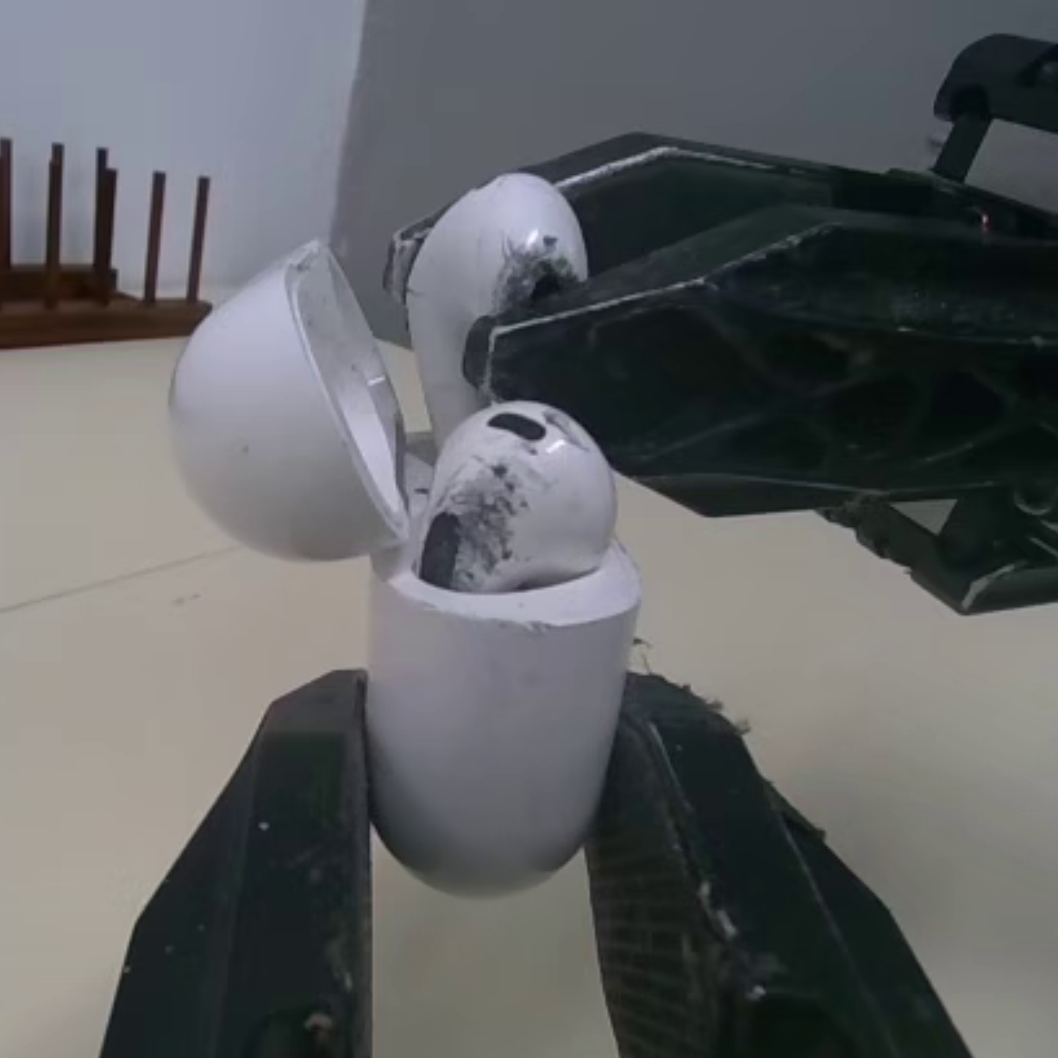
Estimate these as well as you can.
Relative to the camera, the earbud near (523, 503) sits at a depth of 7 cm.
